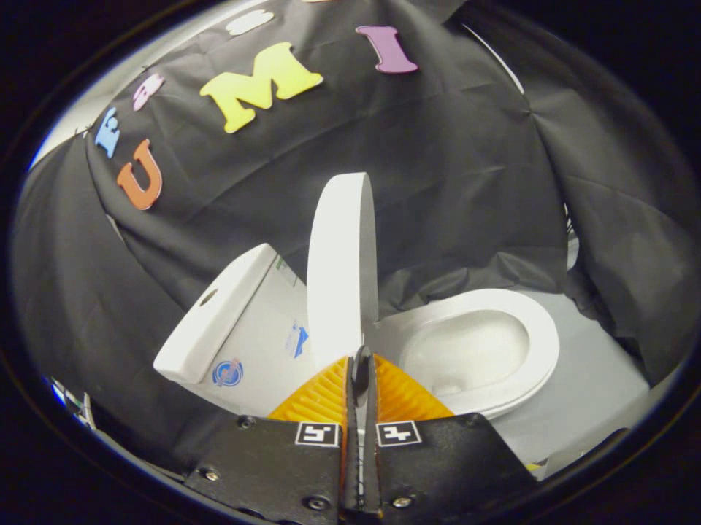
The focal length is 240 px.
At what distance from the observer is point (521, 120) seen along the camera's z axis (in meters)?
0.547

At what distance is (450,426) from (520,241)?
1122 millimetres

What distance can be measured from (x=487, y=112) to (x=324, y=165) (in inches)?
27.62

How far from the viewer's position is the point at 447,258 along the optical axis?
42.98 inches

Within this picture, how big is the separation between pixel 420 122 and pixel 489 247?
72.2 centimetres

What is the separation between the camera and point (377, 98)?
627 millimetres

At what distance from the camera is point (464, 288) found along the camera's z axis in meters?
1.138

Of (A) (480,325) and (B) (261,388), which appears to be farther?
(A) (480,325)

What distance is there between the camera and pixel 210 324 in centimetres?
26.6

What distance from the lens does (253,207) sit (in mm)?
860

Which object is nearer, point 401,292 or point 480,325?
point 480,325

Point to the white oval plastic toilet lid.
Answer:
[342,266]

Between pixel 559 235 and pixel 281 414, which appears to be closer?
pixel 281 414

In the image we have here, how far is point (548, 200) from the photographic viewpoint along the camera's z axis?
675 millimetres

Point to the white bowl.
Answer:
(473, 350)

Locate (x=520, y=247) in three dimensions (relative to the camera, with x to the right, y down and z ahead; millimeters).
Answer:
(803, -86, 904)

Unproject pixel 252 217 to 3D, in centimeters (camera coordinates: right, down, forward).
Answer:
(-40.1, -21.0, 88.5)

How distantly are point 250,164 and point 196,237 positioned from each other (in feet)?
1.487

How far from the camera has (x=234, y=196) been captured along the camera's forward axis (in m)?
0.819
